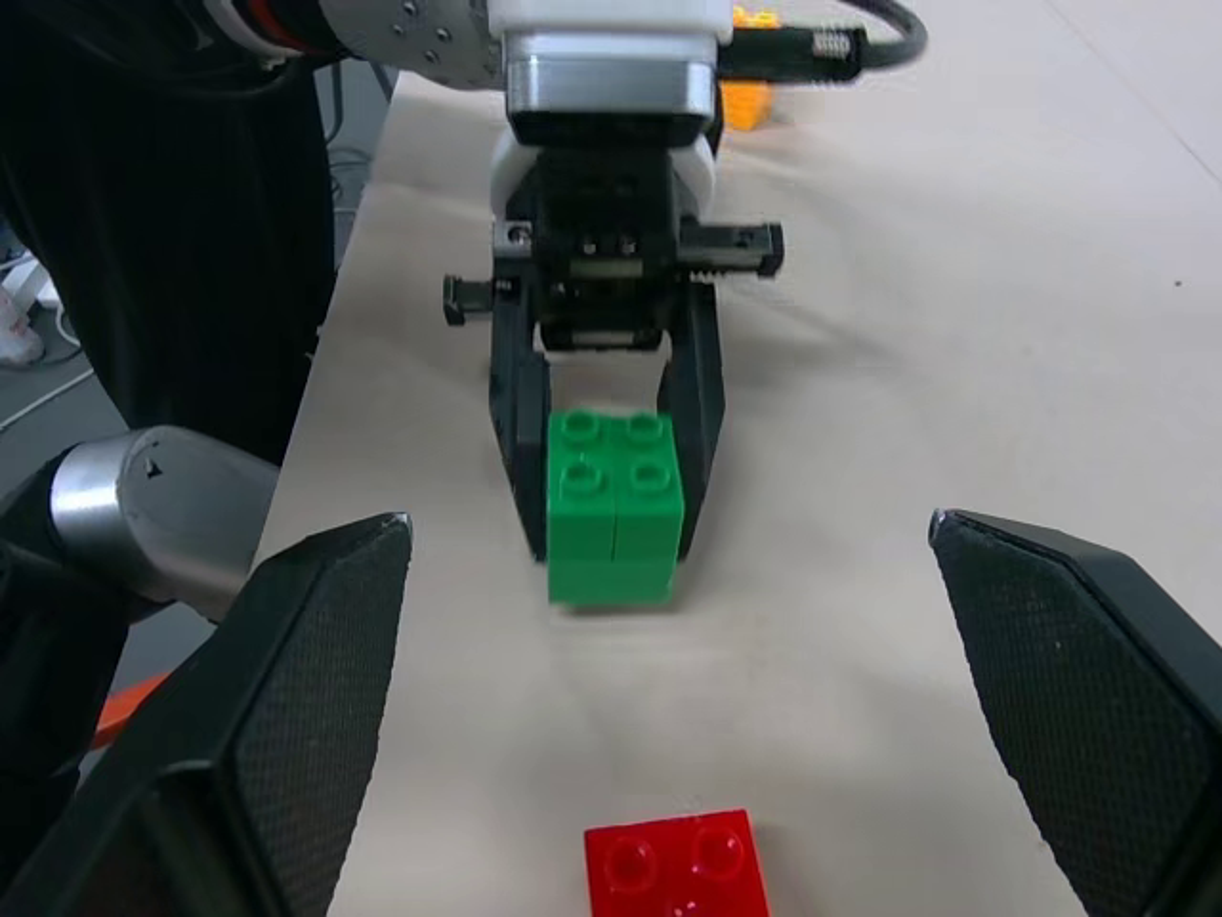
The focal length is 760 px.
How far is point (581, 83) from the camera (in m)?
0.161
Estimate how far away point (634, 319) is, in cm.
21.7
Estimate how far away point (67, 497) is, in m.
0.366
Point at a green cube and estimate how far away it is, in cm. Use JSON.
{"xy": [625, 505], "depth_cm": 17.2}
